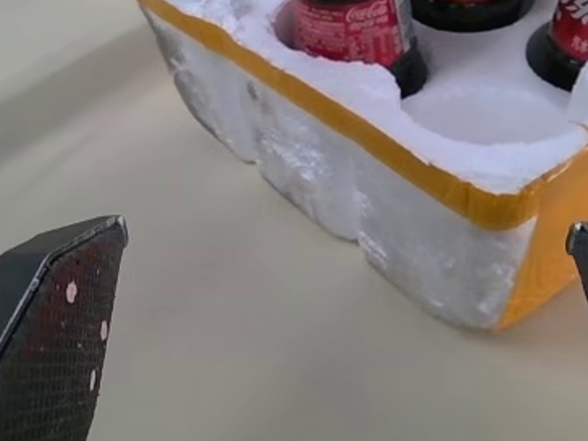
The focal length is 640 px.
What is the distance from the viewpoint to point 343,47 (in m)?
0.259

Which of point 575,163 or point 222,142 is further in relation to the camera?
point 222,142

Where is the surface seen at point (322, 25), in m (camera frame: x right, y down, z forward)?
(0.011, -0.079, 0.256)

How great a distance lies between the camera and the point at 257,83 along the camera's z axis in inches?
10.84

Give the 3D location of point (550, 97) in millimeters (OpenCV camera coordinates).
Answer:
(105, -50, 265)

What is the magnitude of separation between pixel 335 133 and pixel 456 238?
0.204 ft

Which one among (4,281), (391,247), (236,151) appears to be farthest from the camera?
(236,151)

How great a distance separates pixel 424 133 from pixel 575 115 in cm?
6.4

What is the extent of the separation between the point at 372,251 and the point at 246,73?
0.314 ft

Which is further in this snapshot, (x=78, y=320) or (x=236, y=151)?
(x=236, y=151)

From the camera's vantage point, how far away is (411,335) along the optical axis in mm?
289

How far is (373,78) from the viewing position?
0.240 meters

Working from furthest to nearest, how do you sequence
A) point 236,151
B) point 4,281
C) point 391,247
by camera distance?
point 236,151, point 391,247, point 4,281

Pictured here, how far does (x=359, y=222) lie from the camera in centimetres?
27.7

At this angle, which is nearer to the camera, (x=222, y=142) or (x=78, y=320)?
(x=78, y=320)

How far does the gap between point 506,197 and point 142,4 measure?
0.229 meters

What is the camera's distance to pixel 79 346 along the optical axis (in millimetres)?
80

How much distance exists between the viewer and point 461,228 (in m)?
0.212

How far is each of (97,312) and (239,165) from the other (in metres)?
0.287

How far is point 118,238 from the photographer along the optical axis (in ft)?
0.327

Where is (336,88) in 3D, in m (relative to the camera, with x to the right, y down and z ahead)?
(0.016, -0.049, 0.236)

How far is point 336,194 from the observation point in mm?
279

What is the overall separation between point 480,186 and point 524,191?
12 mm
